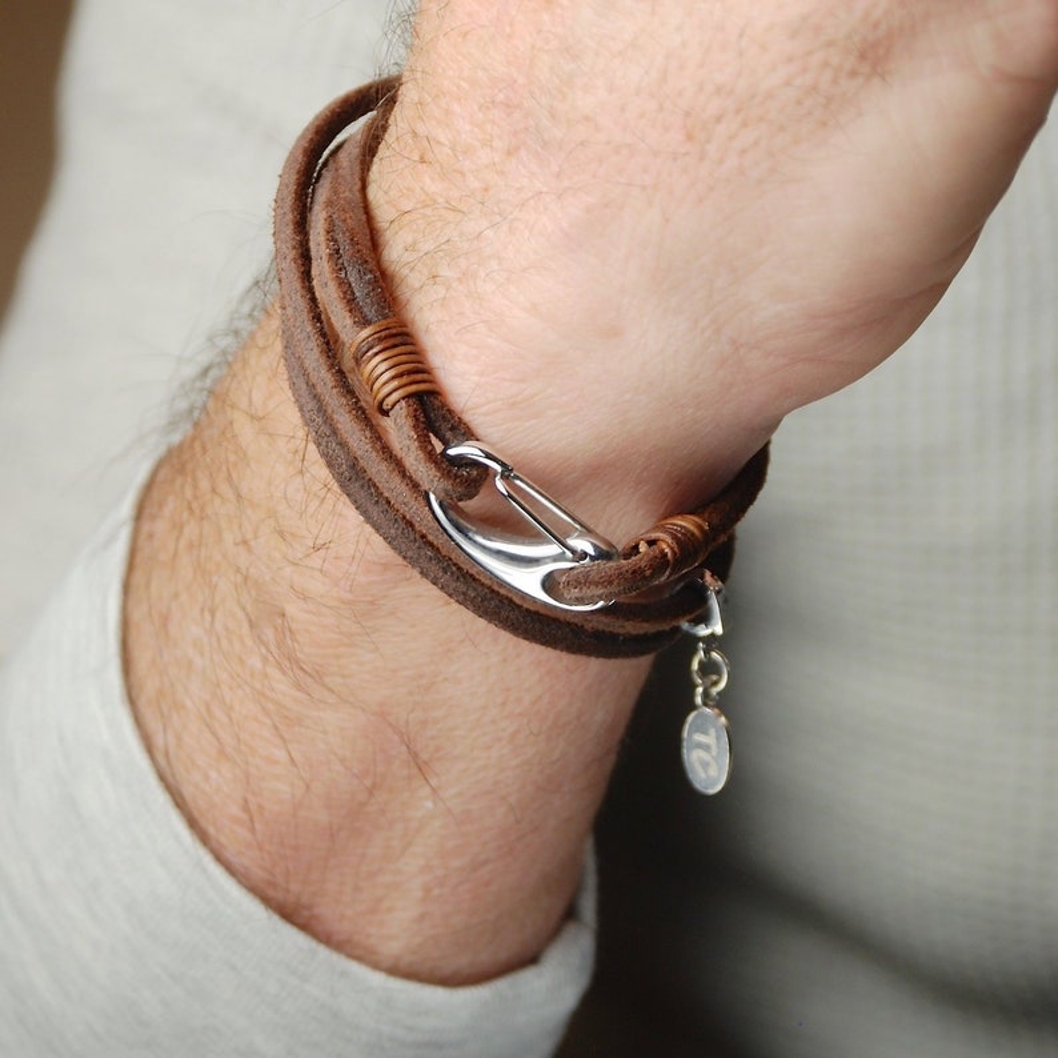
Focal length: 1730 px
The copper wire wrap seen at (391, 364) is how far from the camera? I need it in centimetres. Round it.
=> 20 centimetres
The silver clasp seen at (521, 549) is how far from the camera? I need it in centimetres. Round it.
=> 21 centimetres
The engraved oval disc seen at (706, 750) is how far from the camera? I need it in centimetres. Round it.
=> 23 centimetres
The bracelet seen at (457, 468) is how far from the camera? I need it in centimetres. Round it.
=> 20 centimetres
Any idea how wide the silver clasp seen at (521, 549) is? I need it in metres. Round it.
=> 0.01 metres
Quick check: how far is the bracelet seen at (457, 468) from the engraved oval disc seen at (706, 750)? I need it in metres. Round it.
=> 0.05 metres
